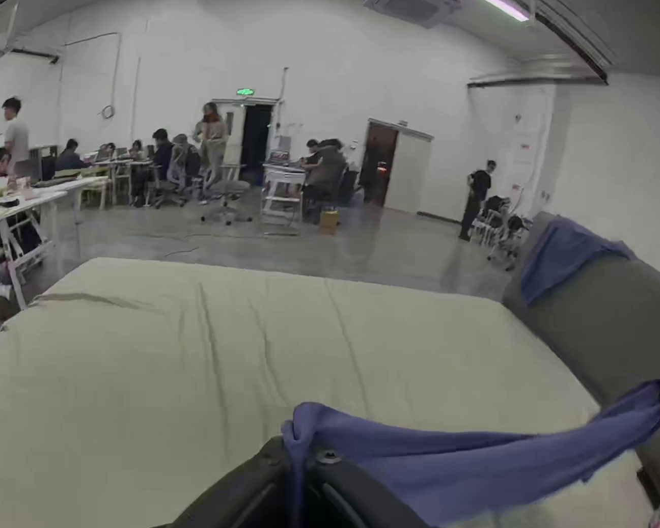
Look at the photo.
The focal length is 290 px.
**I need to know which of point [82, 226] and point [489, 385] is farther from the camera. Tell me briefly.**
Point [82, 226] is more distant.

**depth of point [180, 177]
Tell me briefly.**
Around 13.0 feet.

**Range to point [430, 228]? Tell me briefly.**
Its depth is about 19.8 feet.

**Point [157, 336]: less than 1.2 feet from camera? Answer yes or no.**
No.

**How far away from the viewer does point [341, 124] sit? Tell me briefly.**
Estimated at 20.6 feet.

